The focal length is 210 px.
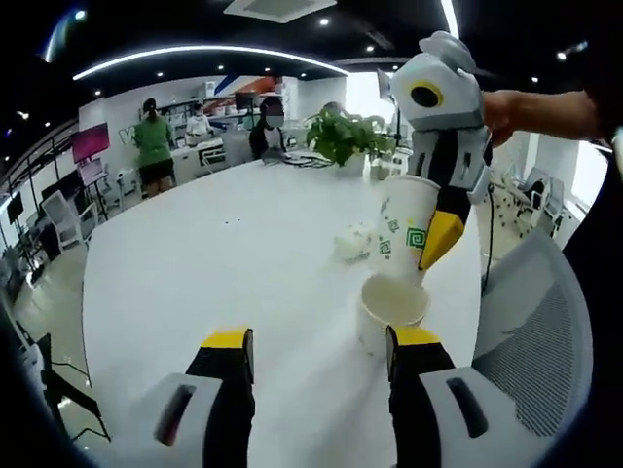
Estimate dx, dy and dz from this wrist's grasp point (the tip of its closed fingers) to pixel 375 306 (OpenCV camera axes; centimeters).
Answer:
(6.5, 2.7, 8.1)

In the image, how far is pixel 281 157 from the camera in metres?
1.08

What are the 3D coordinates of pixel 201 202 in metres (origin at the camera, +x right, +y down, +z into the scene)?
(-0.419, -0.116, 0.657)

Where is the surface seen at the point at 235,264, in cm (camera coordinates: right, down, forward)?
(-16.2, 6.0, 38.5)

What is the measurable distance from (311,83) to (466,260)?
6917 mm

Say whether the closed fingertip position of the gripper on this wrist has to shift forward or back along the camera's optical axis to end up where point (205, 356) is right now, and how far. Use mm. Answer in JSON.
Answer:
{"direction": "back", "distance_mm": 53}

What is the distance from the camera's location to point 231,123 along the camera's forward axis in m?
4.49

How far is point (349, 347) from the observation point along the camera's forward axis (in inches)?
9.63

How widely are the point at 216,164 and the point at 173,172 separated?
61.2 centimetres

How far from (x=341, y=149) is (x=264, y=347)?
2.543ft

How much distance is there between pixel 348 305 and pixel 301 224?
0.27 metres

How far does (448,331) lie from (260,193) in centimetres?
67.9

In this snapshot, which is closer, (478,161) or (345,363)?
(478,161)

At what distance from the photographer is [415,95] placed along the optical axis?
4.89 inches

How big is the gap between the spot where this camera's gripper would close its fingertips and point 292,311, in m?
0.19

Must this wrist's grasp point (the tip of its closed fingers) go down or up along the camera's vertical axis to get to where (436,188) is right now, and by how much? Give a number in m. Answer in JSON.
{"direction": "up", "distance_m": 0.088}

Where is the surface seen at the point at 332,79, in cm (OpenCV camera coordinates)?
(47.8, -470.1, 497.1)

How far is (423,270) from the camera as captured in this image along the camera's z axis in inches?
6.01

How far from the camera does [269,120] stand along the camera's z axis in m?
1.52

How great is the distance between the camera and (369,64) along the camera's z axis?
4220 millimetres

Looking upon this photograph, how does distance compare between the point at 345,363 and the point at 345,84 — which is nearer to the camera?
the point at 345,363

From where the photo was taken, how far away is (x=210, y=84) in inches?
145.96

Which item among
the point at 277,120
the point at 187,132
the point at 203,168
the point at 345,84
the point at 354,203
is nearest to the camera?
the point at 354,203

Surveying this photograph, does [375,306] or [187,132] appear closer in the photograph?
[375,306]

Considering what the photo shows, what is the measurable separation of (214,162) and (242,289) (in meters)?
2.65

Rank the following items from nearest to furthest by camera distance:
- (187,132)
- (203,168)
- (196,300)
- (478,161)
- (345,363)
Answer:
(478,161) → (345,363) → (196,300) → (203,168) → (187,132)

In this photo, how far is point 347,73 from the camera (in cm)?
471.4
